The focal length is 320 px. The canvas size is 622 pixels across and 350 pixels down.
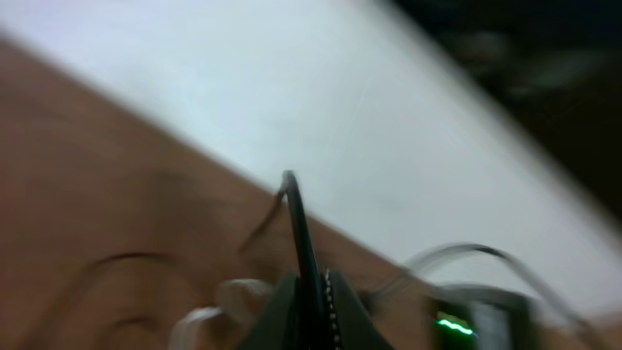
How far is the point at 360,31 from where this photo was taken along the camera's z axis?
0.344 m

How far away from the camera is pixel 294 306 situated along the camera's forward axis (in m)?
0.072

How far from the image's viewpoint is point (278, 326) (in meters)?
0.062

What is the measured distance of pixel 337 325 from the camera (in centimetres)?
6.3

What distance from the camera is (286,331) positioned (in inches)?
2.41
